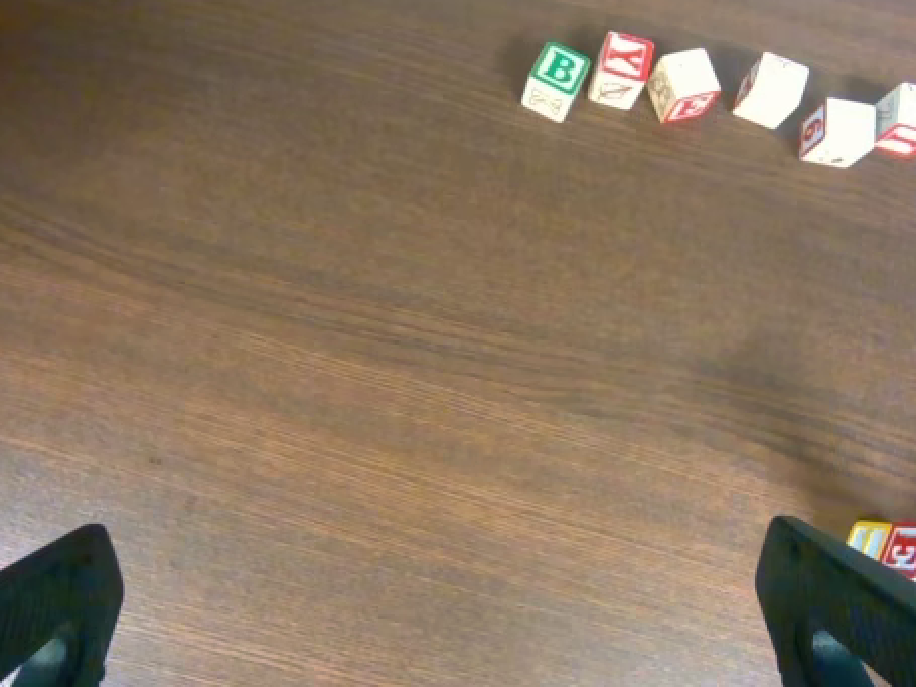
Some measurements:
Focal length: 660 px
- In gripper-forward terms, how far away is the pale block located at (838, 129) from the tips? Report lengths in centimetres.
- roughly 34.2 centimetres
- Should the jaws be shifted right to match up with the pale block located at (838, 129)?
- yes
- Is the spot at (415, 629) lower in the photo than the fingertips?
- yes
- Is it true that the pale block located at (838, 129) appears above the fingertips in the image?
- yes
